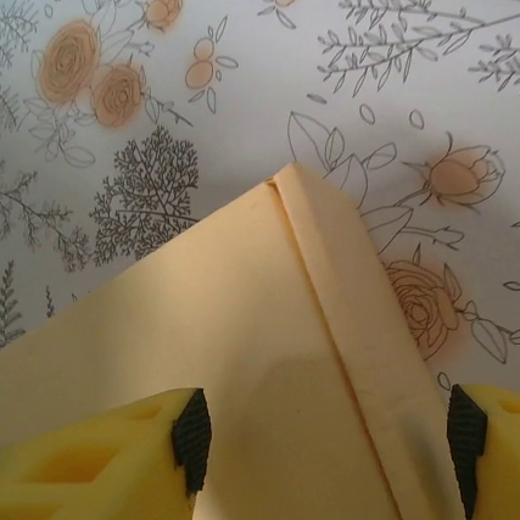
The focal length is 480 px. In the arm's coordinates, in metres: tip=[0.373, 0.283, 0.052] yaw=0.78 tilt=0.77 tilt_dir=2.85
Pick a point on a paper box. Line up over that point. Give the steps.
Paper box: at (267, 307)
Where the gripper would land: (329, 408)
Offset right in the image ~ -0.011 m
Offset up in the image ~ 0.020 m
Image right, in the arm's axes = (cos(yaw), sin(yaw)) = (cos(0.78), sin(0.78)) = (0.711, 0.703)
Image up, in the arm's axes = (-sin(yaw), cos(yaw)) = (-0.703, 0.711)
Move = offset right * image right + offset up * image up = -0.011 * (0.711, 0.703) + 0.020 * (-0.703, 0.711) = (-0.022, 0.006) m
New position = tip + move = (0.373, 0.283) + (-0.022, 0.006) = (0.351, 0.289) m
Distance to move = sqrt((-0.022)**2 + 0.006**2) = 0.023 m
Lined up before moving (within 0.02 m)? 0.023 >= 0.02, so no
